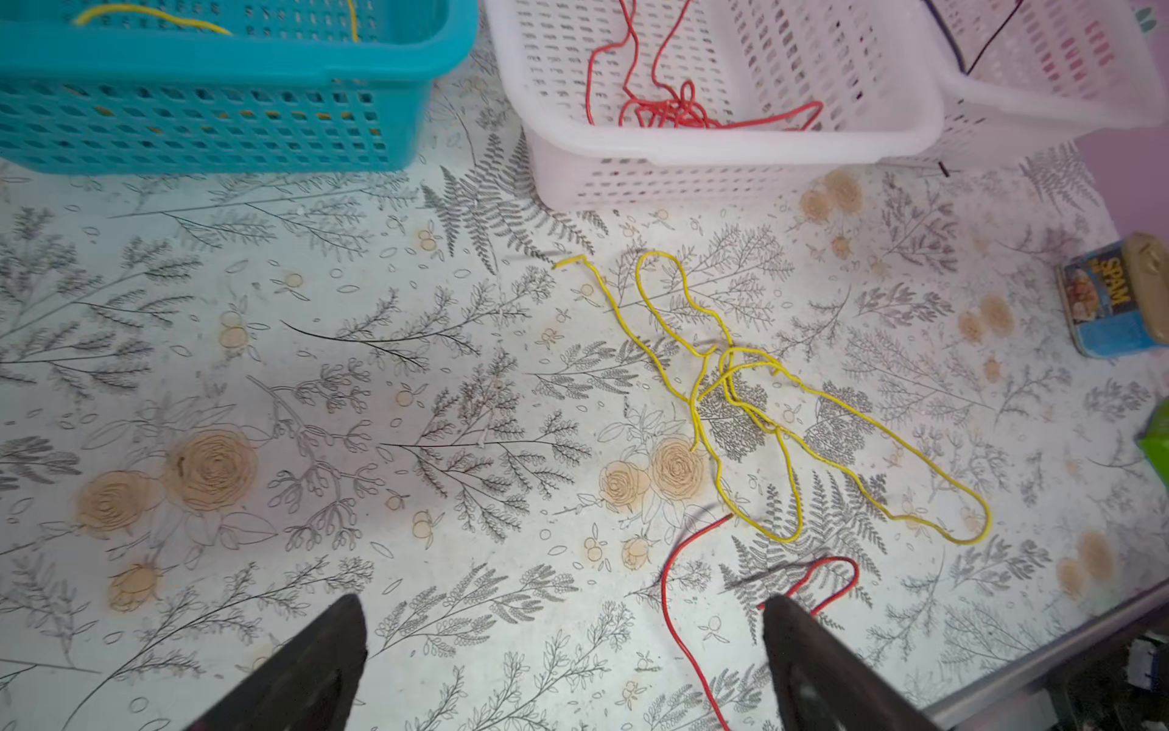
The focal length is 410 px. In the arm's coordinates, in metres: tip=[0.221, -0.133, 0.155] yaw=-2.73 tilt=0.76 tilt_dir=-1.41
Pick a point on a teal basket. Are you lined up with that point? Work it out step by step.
Teal basket: pixel (136, 95)
Going straight down, the gripper lands at: (503, 551)
Error right in the picture ≈ -0.161 m
Error up in the picture ≈ 0.176 m
Picture right, in the arm's axes = (cos(yaw), sin(yaw)) = (cos(-2.73), sin(-2.73)) = (-0.916, -0.400)
Picture up, in the arm's axes = (-sin(yaw), cos(yaw)) = (0.400, -0.916)
Move = error right * picture right + error up * picture up = -0.161 * (-0.916, -0.400) + 0.176 * (0.400, -0.916) = (0.218, -0.097) m
Goal = tip + move = (0.221, -0.133) + (0.218, -0.097) = (0.439, -0.230) m
Distance to move = sqrt(0.218^2 + (-0.097)^2) = 0.239 m
Lined up (within 0.02 m)? 0.239 >= 0.02, so no
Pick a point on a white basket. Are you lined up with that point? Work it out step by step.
White basket: pixel (765, 54)
Going straight down, the gripper lands at: (503, 551)
Error right in the picture ≈ 0.191 m
Error up in the picture ≈ 0.345 m
Picture right, in the arm's axes = (cos(yaw), sin(yaw)) = (cos(-2.73), sin(-2.73)) = (-0.916, -0.400)
Picture up, in the arm's axes = (-sin(yaw), cos(yaw)) = (0.400, -0.916)
Move = error right * picture right + error up * picture up = 0.191 * (-0.916, -0.400) + 0.345 * (0.400, -0.916) = (-0.037, -0.392) m
Goal = tip + move = (0.221, -0.133) + (-0.037, -0.392) = (0.184, -0.525) m
Distance to move = sqrt((-0.037)^2 + (-0.392)^2) = 0.394 m
Lined up (within 0.02 m)? 0.394 >= 0.02, so no
